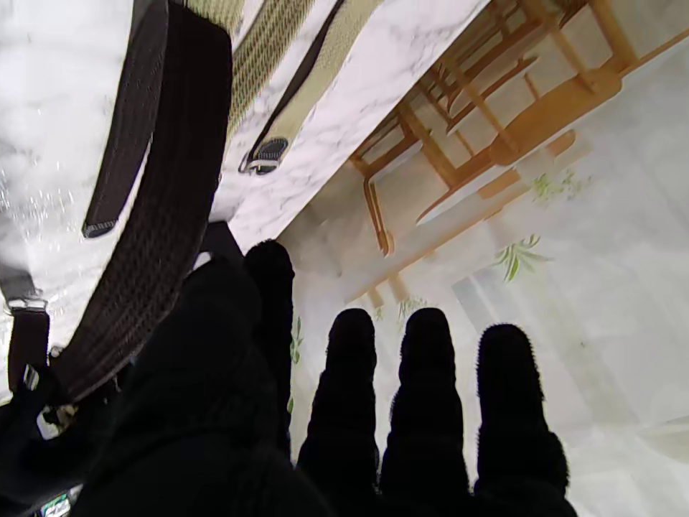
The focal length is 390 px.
what is distance of the surface at <132, 24> to the camera
[1] 10.7cm
[2] 36.5cm
[3] 24.2cm
[4] 16.1cm
=> 3
what is distance of the surface at <460, 213> to the camera
[1] 39.1cm
[2] 65.5cm
[3] 23.3cm
[4] 13.9cm
=> 2
what is distance of the surface at <44, 150> to the camera
[1] 29.0cm
[2] 15.1cm
=> 1
what is distance of the surface at <298, 136> to the camera
[1] 47.2cm
[2] 100.1cm
=> 1
what is distance of the surface at <660, 310> to the camera
[1] 208.6cm
[2] 24.9cm
[3] 50.6cm
[4] 102.7cm
=> 3
what is distance of the surface at <660, 439> to the camera
[1] 427.2cm
[2] 103.7cm
[3] 210.5cm
[4] 51.1cm
=> 4
depth of the surface at <206, 253>
[1] 75.5cm
[2] 53.6cm
[3] 106.3cm
=> 2
